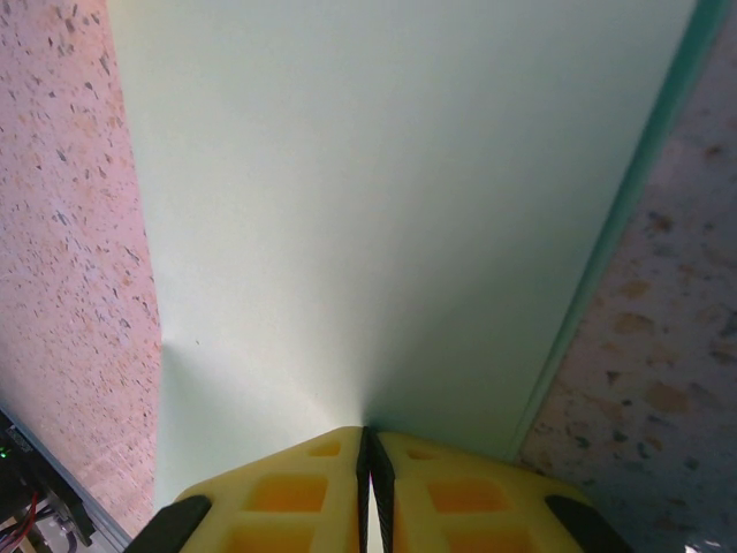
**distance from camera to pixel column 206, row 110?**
In camera coordinates, pixel column 206, row 110 has a depth of 8.1 cm.

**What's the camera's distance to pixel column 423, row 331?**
The camera sees pixel column 423, row 331 at a depth of 7.2 cm.

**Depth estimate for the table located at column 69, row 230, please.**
In camera coordinates, the table located at column 69, row 230 has a depth of 14.3 cm.

